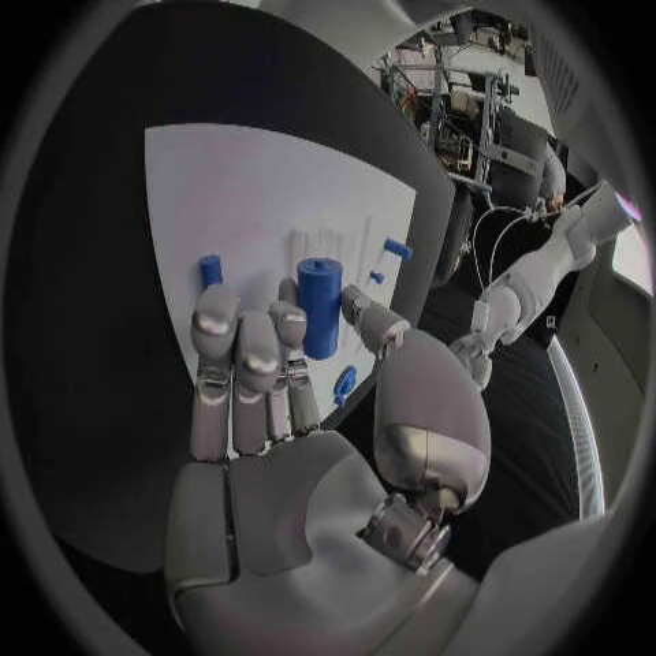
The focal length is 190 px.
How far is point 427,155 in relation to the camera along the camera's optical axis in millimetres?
271

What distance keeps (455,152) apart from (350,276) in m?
1.350

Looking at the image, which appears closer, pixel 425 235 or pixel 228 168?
pixel 228 168

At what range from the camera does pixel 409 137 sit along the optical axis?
21.1 cm

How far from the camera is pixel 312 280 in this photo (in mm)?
123

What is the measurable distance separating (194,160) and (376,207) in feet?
0.701

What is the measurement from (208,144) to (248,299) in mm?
102

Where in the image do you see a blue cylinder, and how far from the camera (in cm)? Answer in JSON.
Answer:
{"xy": [320, 305], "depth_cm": 13.0}

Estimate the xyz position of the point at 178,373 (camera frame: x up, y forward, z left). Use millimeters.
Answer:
(-31, 125, 124)

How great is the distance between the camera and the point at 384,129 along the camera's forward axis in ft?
0.567

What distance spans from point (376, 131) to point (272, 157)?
145 millimetres

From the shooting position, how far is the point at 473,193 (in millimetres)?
1026

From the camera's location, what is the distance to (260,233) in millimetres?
133

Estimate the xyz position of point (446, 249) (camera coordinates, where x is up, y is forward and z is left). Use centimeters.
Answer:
(49.5, 120.6, -96.6)

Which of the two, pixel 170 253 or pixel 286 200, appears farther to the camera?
pixel 286 200

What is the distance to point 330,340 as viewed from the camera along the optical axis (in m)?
0.145

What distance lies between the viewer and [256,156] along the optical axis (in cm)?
10.4
